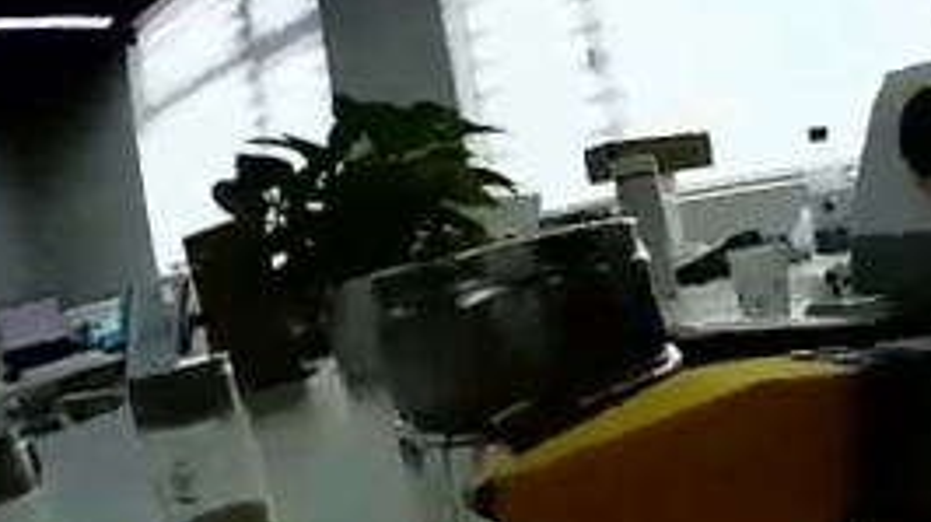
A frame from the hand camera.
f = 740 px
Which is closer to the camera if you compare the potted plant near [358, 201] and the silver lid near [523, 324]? Looks like the silver lid.
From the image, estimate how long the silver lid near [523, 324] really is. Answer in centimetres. Roughly 4.1 centimetres.
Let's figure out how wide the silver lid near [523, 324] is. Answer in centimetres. Looks like 2.4 centimetres.
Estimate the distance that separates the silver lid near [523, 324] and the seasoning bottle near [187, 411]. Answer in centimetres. 25.0 centimetres
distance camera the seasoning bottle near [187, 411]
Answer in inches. Looks like 11.7 inches.
